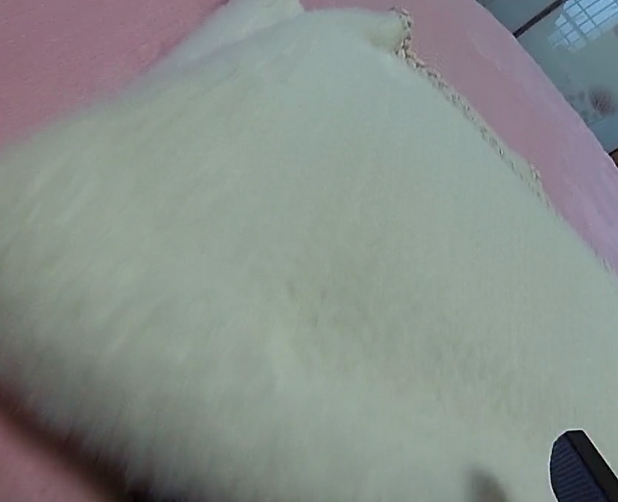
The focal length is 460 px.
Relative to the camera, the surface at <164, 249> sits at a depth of 99 millimeters.
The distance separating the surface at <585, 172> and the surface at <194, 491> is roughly 763 millimeters.
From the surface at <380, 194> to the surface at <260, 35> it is 85 millimeters.
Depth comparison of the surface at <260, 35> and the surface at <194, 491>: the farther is the surface at <260, 35>.
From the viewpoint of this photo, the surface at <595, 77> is 1615 millimeters away.
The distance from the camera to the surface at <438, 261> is 163 millimeters.
